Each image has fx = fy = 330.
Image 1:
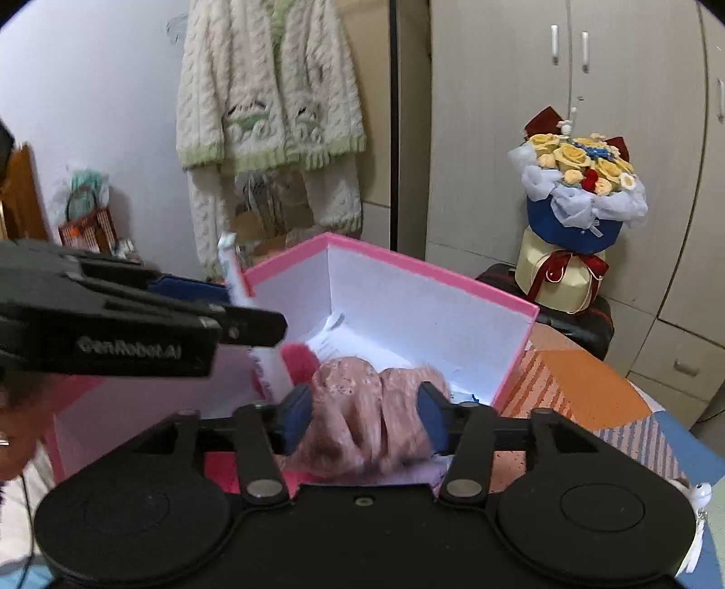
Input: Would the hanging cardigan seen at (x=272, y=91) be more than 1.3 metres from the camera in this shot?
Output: No
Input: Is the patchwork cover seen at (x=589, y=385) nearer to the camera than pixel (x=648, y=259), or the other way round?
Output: The patchwork cover seen at (x=589, y=385)
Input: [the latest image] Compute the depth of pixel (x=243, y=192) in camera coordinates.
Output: 1.306 metres
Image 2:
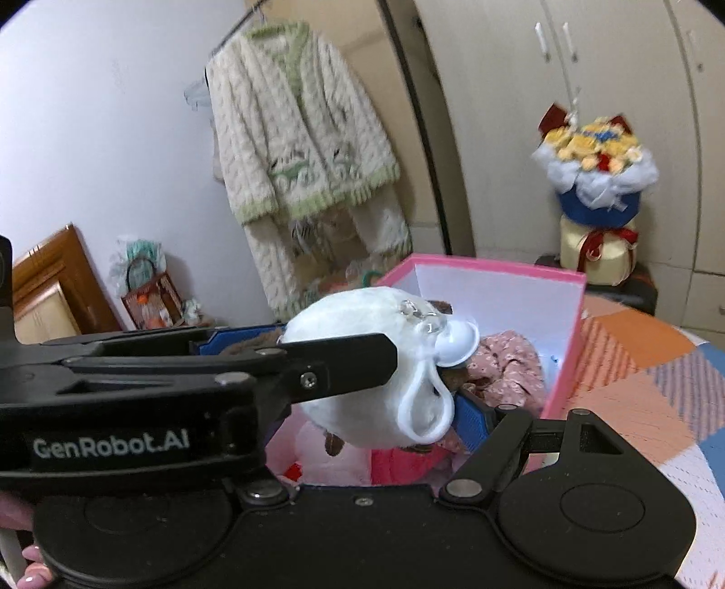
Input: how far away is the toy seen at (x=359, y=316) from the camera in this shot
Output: 0.126 metres
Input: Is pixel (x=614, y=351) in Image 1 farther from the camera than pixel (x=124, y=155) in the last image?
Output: No
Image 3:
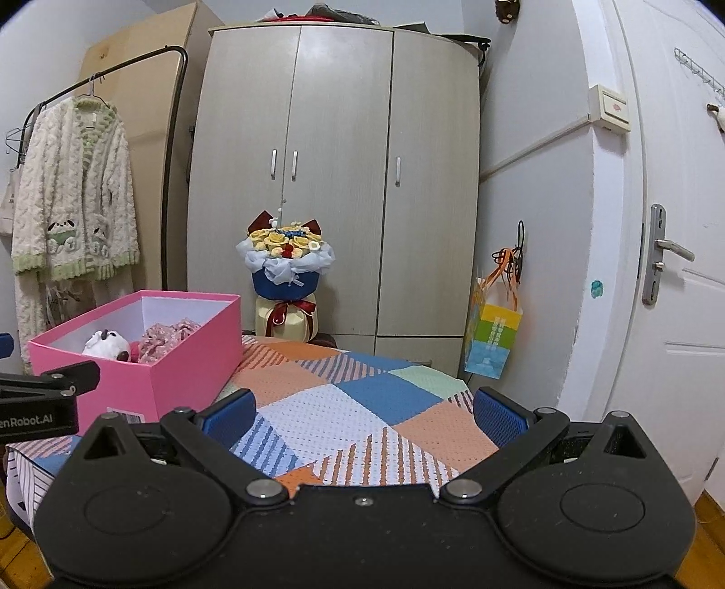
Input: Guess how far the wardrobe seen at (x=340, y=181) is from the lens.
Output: 1.079 metres
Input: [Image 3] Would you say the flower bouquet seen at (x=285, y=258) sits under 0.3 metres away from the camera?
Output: No
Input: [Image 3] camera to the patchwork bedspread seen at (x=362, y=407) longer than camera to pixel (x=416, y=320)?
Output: No
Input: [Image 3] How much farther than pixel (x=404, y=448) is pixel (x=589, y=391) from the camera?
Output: 0.254 metres
